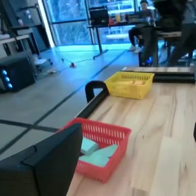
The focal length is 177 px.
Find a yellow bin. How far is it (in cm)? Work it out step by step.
Position in the image: (128, 92)
Opposite edges: (105, 84), (151, 86)
Apparent size = √((151 − 105)² + (86 − 84)²) = 46 px
True size ≈ 16.3 cm
Distance = focal length × true size ÷ apparent size = 177 × 16.3 ÷ 46 = 62.7 cm
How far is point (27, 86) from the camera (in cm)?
319.2
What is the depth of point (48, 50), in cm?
495.9
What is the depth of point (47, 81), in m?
3.277
